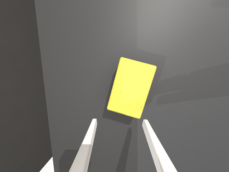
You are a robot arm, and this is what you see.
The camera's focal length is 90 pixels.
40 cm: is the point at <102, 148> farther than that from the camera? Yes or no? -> no
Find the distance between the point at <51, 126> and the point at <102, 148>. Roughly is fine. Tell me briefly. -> Best guess: 12 cm.
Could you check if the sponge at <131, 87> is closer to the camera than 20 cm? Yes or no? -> yes
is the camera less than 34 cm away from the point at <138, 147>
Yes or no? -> yes
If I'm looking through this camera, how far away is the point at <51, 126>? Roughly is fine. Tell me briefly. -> Roughly 18 cm from the viewpoint.
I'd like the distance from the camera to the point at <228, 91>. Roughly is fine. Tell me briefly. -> Estimated at 15 cm.
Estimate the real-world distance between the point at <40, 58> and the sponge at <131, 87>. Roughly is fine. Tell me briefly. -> They're about 66 cm apart.
